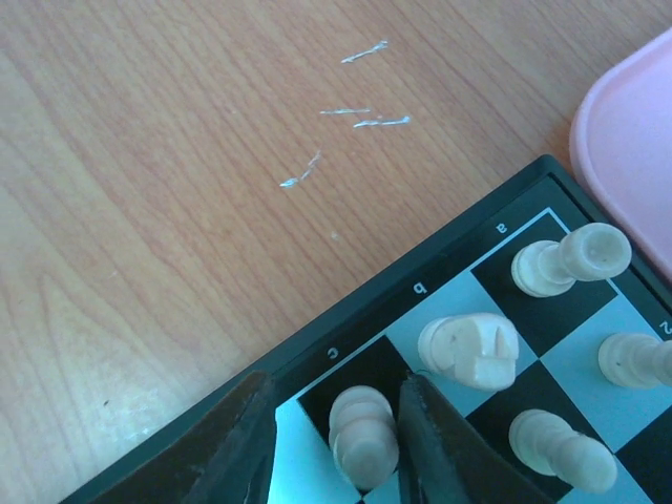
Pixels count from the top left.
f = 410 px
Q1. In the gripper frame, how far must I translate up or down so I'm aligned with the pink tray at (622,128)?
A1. 4.8 cm up in the tool frame.

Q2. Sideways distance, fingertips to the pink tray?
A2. I'd say 10.0 cm to the right.

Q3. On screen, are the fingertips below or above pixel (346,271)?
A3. In the photo, the fingertips are below pixel (346,271).

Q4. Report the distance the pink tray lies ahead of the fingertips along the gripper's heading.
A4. About 8.2 cm.

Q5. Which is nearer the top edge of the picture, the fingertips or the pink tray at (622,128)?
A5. The pink tray at (622,128) is nearer the top of the picture than the fingertips.

